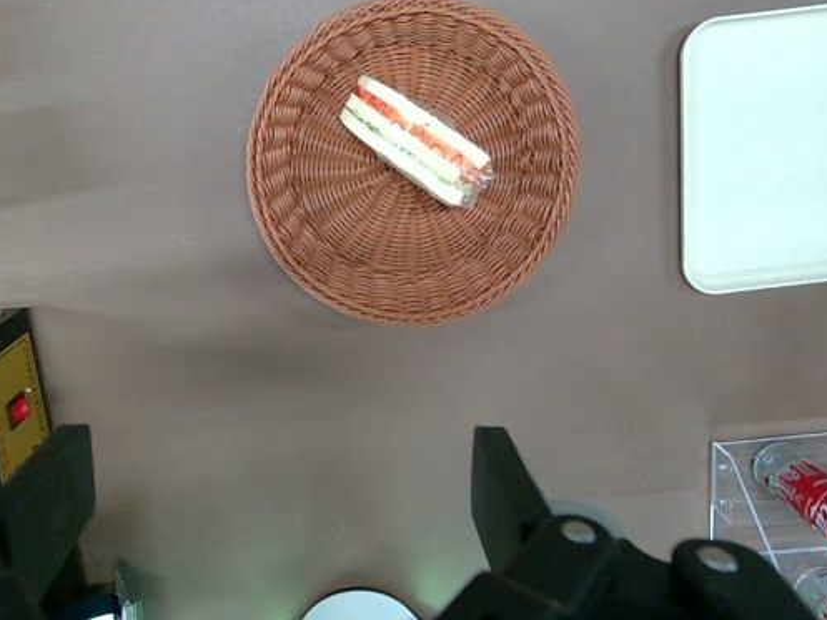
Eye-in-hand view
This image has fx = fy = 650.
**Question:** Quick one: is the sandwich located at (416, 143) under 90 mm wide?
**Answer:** Yes

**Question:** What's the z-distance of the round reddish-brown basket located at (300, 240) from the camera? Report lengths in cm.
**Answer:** About 60.6 cm

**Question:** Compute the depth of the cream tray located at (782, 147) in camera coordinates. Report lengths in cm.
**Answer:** About 61.4 cm

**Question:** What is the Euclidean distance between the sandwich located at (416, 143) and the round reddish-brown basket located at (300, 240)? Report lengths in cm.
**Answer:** About 15.1 cm

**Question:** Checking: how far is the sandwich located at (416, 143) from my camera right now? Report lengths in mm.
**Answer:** About 524 mm

